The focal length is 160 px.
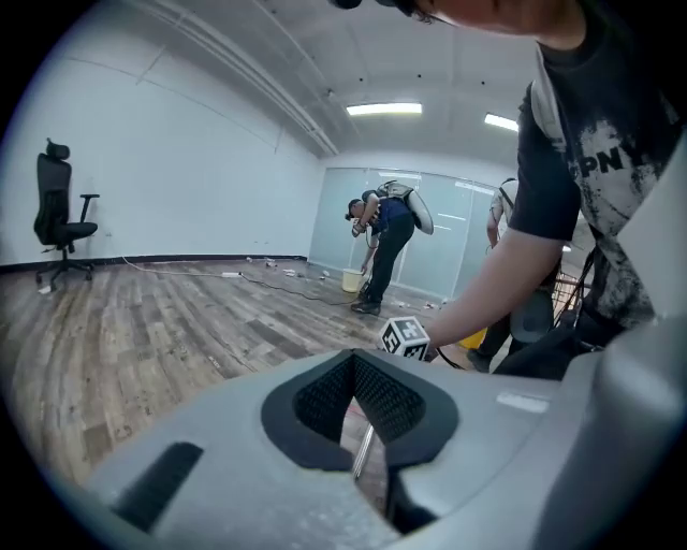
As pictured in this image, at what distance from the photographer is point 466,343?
3.562 ft

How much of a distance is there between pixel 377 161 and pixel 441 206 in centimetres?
164.4

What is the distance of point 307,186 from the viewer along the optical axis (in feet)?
10.849

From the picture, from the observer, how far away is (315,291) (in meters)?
1.723

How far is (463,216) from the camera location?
2.512 m

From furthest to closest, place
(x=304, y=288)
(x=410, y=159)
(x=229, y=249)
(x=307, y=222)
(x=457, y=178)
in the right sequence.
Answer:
(x=307, y=222) → (x=410, y=159) → (x=457, y=178) → (x=229, y=249) → (x=304, y=288)

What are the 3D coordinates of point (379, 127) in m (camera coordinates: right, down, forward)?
(0.713, -3.308, 2.928)

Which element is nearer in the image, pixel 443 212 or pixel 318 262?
pixel 443 212

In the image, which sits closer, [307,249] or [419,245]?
[419,245]

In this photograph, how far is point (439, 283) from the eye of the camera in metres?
2.752

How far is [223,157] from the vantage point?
5.553 ft

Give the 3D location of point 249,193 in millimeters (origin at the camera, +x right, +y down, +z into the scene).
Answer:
(-1608, -1282, 2259)

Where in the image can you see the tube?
(365, 449)

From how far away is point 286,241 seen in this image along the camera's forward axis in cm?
321.2

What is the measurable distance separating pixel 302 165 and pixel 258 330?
3439 mm

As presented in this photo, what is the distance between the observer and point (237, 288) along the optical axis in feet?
4.241

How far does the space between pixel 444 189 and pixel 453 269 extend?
1.509 m

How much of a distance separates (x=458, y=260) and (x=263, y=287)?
3060mm
